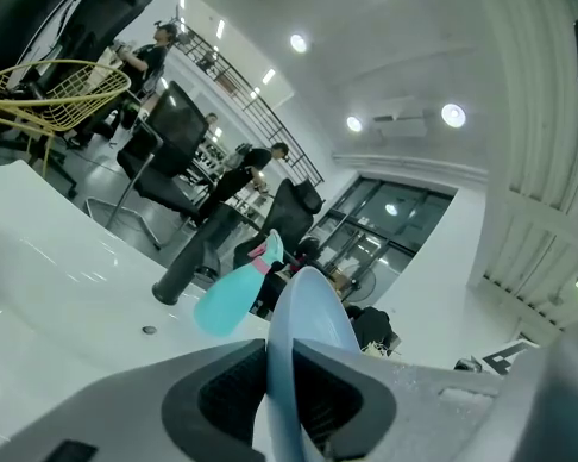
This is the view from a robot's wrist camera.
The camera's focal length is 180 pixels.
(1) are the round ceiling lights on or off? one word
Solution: On
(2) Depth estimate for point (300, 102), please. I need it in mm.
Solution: 5197
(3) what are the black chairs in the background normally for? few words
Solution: sitting on
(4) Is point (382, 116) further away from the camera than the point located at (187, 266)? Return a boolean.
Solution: True
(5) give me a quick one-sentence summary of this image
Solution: A tilted wide-angle gripper view over a white table with a teal spray bottle and a dark cylinder, with people and office chairs in a bright, high-ceilinged room behind.
